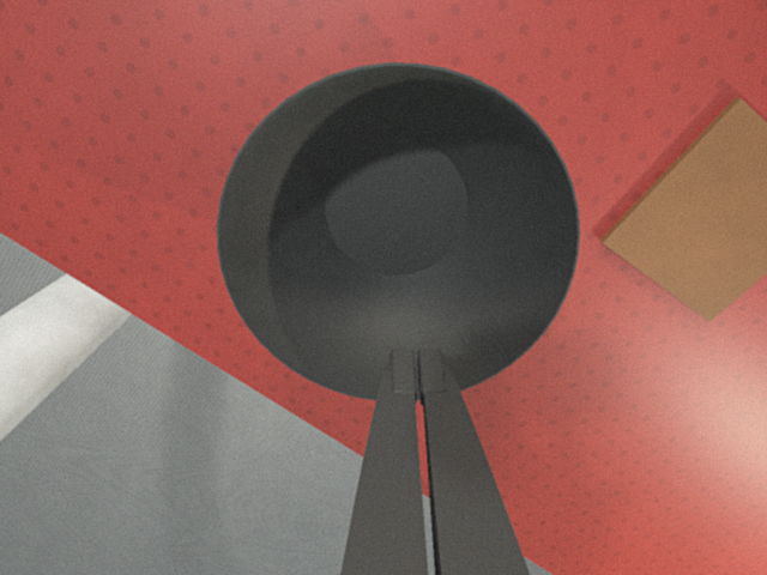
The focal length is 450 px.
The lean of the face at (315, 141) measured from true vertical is 36 deg.
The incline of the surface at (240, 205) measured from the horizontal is 78 deg.
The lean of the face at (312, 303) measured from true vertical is 29 deg.
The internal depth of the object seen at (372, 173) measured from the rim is 69 mm.
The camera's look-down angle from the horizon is 63 deg.
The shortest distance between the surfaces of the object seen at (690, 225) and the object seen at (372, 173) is 63 mm.
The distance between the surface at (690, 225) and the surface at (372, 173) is 174 mm.
